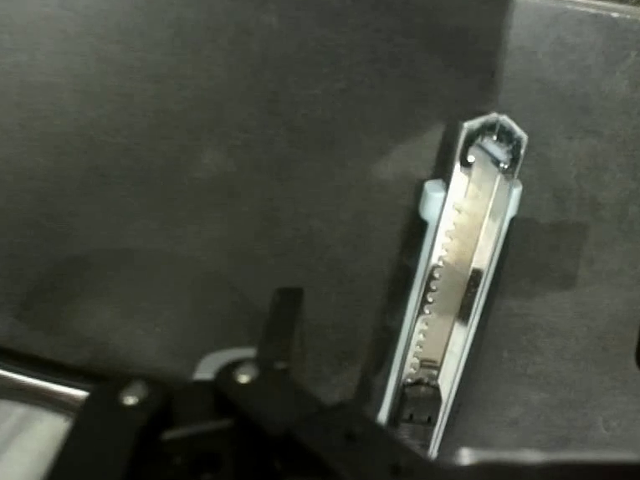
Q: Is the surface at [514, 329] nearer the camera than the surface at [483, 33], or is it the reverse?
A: The surface at [483, 33]
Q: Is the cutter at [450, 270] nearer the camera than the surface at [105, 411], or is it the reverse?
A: The surface at [105, 411]
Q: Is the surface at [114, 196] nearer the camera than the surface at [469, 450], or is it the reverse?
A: The surface at [114, 196]
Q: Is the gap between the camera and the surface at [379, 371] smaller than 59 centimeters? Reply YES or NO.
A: YES
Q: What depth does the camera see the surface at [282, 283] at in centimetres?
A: 24.0 centimeters
